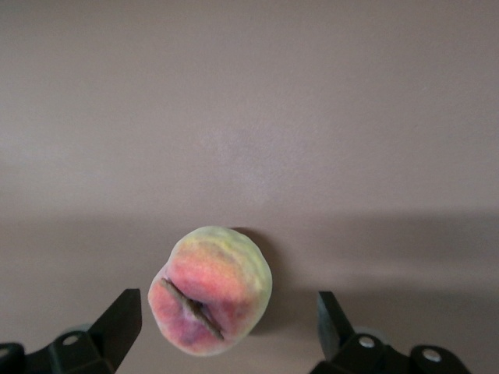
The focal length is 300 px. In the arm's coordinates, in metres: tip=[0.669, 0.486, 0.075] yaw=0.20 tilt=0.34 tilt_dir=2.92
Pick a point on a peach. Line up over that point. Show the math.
Peach: at (208, 296)
Where the gripper would land: (236, 293)
Error right in the picture ~ -0.016 m
Error up in the picture ~ -0.002 m
Picture right, in the arm's axes = (cos(yaw), sin(yaw)) = (cos(0.20), sin(0.20)) = (0.980, 0.199)
Picture up, in the arm's axes = (-sin(yaw), cos(yaw)) = (-0.199, 0.980)
Move = error right * picture right + error up * picture up = -0.016 * (0.980, 0.199) + (-0.002) * (-0.199, 0.980) = (-0.015, -0.005) m
Target = tip + move = (0.669, 0.486) + (-0.015, -0.005) = (0.654, 0.481) m
Length of the move = sqrt((-0.015)**2 + (-0.005)**2) = 0.016 m
Lined up to begin with (within 0.02 m)? 0.016 < 0.02, so yes
